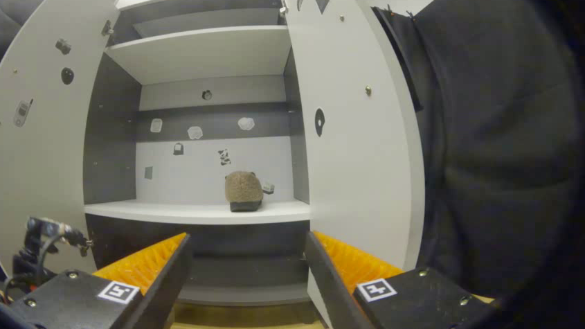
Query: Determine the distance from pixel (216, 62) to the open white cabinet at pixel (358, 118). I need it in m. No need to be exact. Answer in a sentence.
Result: The straight-line distance between pixel (216, 62) and the open white cabinet at pixel (358, 118) is 0.53 m.
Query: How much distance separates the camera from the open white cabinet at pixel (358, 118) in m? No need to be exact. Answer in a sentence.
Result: The open white cabinet at pixel (358, 118) is at a depth of 0.20 m.
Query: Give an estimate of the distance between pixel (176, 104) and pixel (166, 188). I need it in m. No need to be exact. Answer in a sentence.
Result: The real-world distance between pixel (176, 104) and pixel (166, 188) is approximately 0.32 m.
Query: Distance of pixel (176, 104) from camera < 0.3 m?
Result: no
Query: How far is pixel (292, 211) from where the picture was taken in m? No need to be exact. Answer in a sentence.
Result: The range from the camera to pixel (292, 211) is 0.41 m.
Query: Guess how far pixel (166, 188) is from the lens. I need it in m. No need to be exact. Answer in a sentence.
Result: Relative to the camera, pixel (166, 188) sits at a depth of 0.61 m.
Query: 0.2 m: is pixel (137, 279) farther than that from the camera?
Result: no
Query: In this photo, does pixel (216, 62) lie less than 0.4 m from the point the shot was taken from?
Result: no
